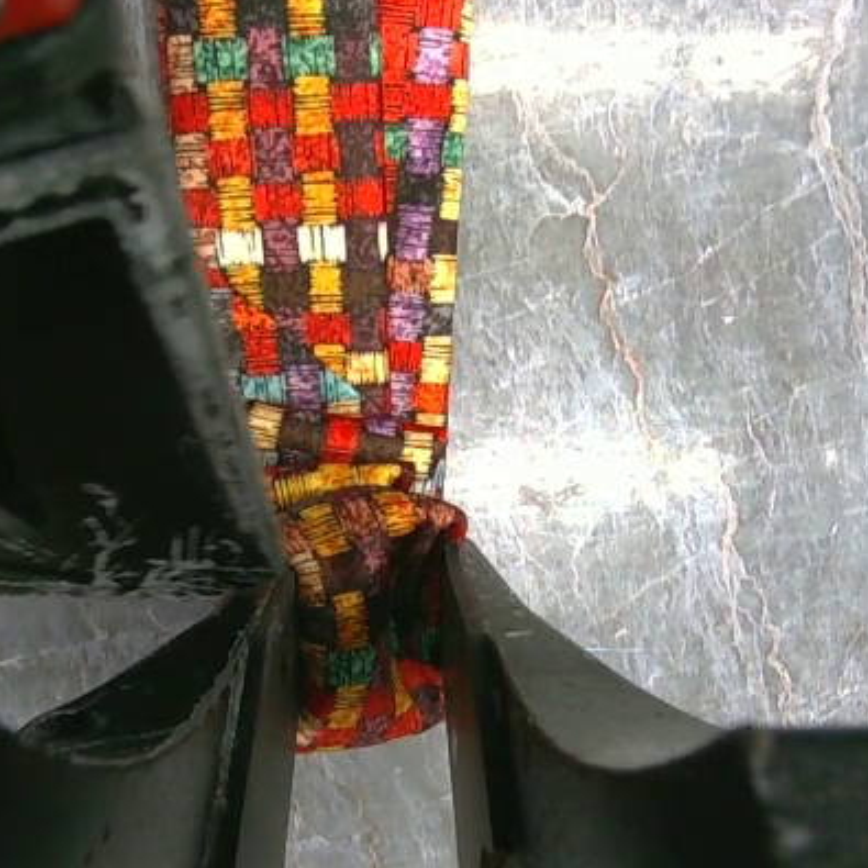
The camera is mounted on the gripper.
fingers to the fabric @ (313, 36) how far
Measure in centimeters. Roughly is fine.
about 9 centimetres
